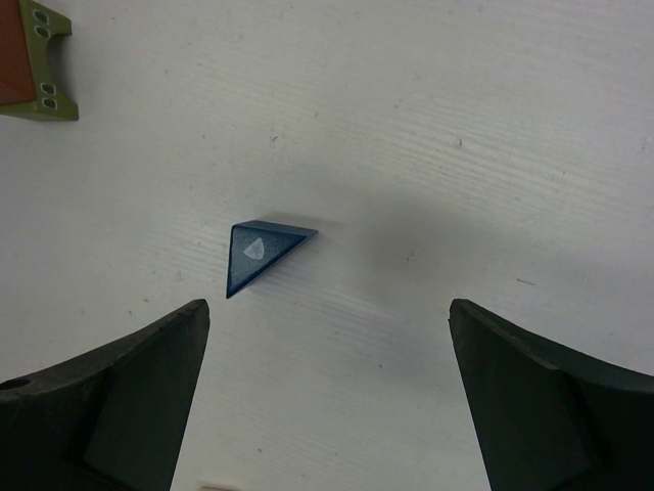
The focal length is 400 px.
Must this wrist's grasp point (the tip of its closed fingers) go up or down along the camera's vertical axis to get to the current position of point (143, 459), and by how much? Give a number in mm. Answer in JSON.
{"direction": "down", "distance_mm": 33}

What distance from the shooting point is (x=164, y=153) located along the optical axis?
0.787ft

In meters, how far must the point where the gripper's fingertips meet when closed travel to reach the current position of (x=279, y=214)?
0.096

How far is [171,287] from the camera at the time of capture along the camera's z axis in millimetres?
252

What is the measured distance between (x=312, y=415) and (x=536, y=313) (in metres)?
0.144

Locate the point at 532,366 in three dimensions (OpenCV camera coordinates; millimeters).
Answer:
(44, 25, 89)

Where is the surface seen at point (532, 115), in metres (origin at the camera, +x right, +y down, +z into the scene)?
(0.098, -0.068, 0.197)

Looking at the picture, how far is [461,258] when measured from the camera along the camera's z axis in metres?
0.215

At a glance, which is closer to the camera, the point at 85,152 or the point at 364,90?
the point at 364,90

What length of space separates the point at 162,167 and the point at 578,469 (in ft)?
0.795

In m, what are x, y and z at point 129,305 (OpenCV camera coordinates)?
(-0.135, 0.035, 0.261)

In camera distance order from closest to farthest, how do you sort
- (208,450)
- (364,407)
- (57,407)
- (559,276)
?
(57,407), (559,276), (364,407), (208,450)

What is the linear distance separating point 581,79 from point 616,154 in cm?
4.0

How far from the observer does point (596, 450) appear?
0.223 ft

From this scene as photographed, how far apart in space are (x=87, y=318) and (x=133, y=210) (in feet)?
0.278

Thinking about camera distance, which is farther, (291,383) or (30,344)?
(30,344)

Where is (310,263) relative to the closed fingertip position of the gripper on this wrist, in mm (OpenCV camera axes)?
(-13, -11, 83)

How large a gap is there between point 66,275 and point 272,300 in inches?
5.76

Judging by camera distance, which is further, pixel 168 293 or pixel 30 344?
pixel 30 344

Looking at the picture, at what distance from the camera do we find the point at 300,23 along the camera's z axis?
0.696 feet

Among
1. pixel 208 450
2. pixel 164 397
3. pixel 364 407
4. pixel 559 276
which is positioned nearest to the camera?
pixel 164 397

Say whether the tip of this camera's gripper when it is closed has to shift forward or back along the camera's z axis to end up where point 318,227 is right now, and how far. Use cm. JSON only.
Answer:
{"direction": "forward", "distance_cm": 7.8}

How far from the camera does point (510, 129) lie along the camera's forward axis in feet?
0.658

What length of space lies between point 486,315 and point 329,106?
14.4cm

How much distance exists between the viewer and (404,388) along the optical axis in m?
0.233

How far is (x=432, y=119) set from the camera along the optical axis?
207 millimetres

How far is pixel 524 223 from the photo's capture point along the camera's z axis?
0.677 ft
